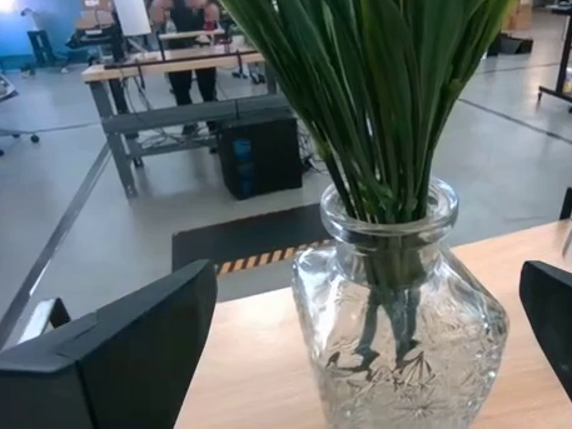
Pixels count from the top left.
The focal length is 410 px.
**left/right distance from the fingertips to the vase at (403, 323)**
right by 1.2cm

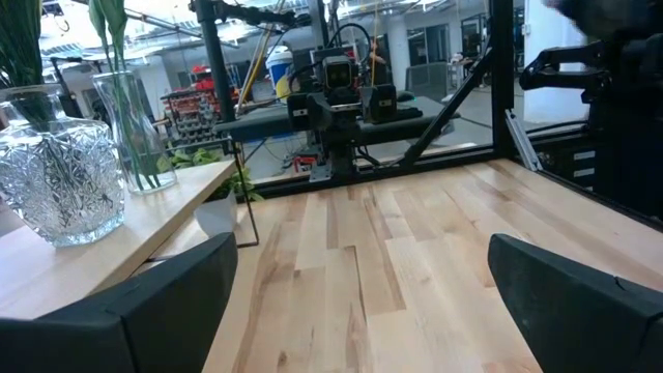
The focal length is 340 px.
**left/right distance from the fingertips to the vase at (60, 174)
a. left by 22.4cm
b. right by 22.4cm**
a

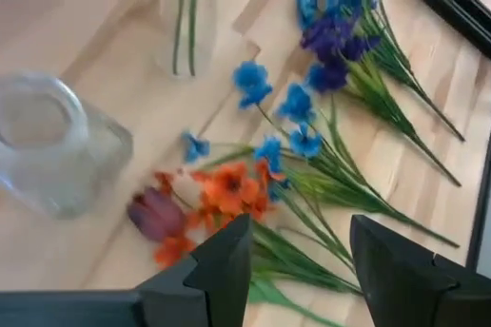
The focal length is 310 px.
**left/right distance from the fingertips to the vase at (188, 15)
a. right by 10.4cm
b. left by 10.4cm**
b

